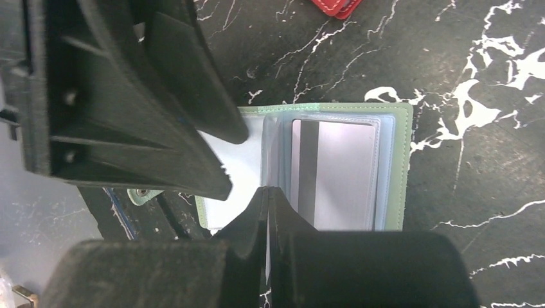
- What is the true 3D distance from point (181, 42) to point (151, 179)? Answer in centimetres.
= 7.9
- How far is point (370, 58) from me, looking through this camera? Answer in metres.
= 0.184
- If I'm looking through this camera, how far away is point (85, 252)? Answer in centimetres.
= 3.4
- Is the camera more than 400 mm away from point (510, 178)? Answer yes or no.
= No.
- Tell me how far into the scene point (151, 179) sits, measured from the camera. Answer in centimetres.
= 13.7
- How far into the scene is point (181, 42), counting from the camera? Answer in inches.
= 6.2
